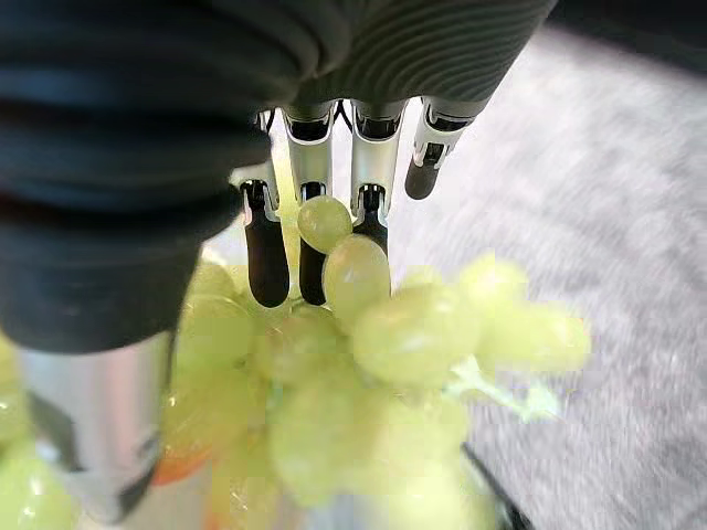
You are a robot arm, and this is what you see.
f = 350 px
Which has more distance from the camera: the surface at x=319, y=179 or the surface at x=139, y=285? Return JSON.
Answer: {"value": "surface at x=319, y=179"}
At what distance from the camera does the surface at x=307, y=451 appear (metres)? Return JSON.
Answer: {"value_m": 0.091}
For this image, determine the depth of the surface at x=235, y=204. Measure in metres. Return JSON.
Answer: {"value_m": 0.069}
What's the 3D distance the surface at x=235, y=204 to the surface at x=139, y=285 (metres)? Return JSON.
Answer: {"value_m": 0.023}
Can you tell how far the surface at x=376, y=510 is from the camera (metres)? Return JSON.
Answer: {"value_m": 0.102}
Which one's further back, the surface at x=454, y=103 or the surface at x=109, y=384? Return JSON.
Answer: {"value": "surface at x=454, y=103"}
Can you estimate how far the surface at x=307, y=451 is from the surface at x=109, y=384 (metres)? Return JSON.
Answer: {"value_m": 0.052}
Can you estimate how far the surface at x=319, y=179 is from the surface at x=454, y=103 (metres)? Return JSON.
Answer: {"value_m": 0.073}
